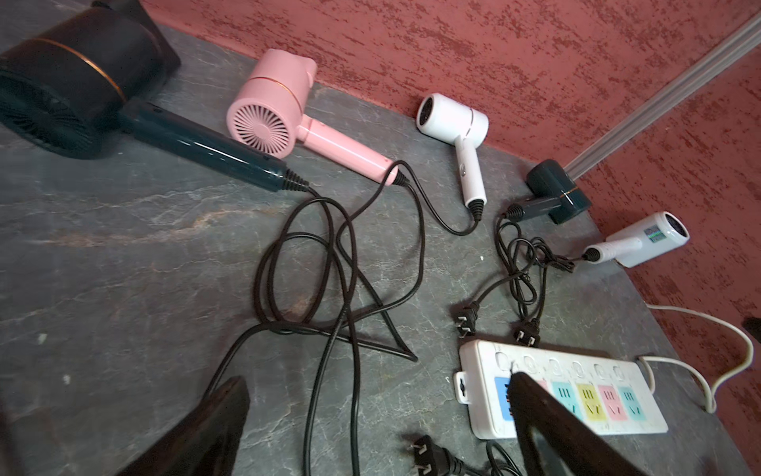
**Question:** If the black plug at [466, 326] is handed over to where the white power strip sits, which way does it travel in the image, left or right?
**Answer:** right

**Question:** Which way must the camera pan, right or left, for the white power strip to leave the frame without ever passing the middle?
**Answer:** left

**Question:** Would moving the gripper left in the camera's view bring it closer to the black plug?
**Answer:** no

